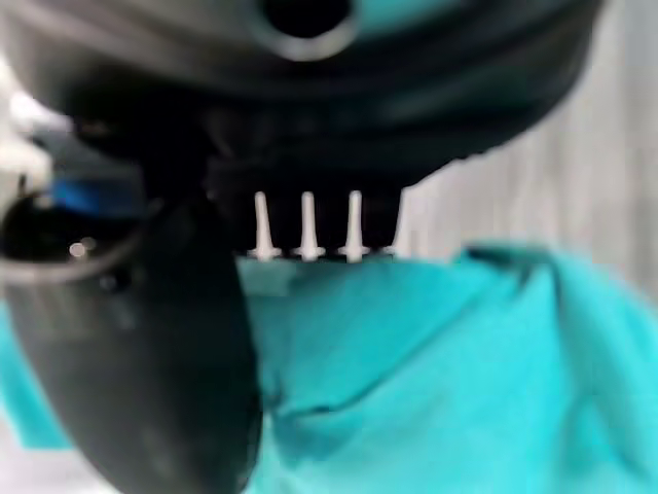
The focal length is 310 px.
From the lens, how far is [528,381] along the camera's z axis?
4.17 inches

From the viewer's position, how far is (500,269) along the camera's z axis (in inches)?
4.50

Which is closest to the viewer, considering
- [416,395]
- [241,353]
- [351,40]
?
[351,40]

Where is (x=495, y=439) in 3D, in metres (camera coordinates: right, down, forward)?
(0.053, 0.059, 0.100)

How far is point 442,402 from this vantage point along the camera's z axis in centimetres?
9.6

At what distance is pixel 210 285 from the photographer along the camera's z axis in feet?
0.203

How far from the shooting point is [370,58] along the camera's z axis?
0.049 metres

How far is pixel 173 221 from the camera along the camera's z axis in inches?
2.12

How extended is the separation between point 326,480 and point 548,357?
8.6cm

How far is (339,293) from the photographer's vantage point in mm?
91

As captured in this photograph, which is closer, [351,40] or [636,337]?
[351,40]

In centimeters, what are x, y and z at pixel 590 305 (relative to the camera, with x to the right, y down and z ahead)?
(9.6, 1.8, 11.4)

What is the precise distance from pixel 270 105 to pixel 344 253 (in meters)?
0.068

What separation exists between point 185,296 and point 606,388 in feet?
0.450

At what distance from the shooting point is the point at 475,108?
0.061 metres

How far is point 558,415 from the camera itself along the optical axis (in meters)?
0.108

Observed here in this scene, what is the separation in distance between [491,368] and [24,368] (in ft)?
0.656

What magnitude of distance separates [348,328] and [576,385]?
0.291 ft

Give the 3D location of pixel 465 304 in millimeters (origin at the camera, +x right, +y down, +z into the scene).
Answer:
(45, 15, 103)

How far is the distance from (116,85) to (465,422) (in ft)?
0.394

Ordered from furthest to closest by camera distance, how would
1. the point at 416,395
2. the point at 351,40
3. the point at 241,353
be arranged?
the point at 416,395 → the point at 241,353 → the point at 351,40

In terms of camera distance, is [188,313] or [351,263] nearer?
[188,313]

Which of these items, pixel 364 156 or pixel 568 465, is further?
pixel 568 465
